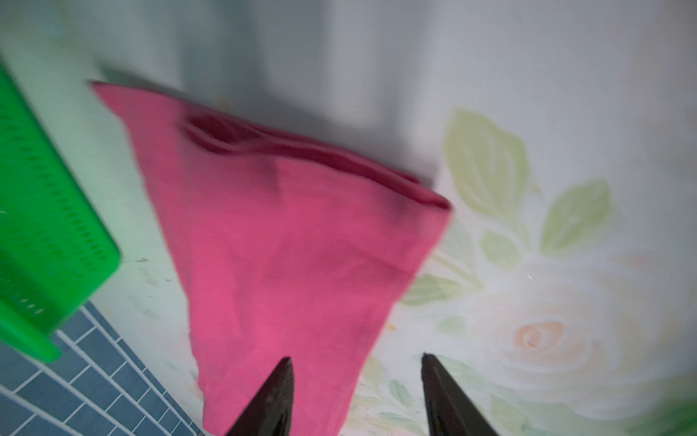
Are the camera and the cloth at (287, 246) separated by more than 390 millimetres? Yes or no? no
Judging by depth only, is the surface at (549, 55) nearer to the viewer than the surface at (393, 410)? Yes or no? yes
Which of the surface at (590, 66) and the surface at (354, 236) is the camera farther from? the surface at (354, 236)
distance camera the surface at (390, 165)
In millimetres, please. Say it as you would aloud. one hundred thirty millimetres
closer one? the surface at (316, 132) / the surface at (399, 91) the surface at (399, 91)
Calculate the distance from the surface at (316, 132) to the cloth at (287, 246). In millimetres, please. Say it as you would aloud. seventy-two millimetres
